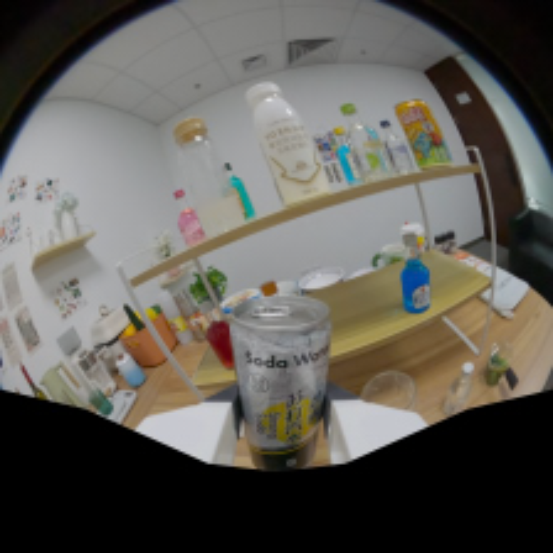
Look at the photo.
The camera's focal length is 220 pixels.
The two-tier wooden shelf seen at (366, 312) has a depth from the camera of 285 mm.
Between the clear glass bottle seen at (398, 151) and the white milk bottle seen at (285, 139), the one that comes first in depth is the white milk bottle.
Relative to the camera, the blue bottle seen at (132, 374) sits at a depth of 541 mm.
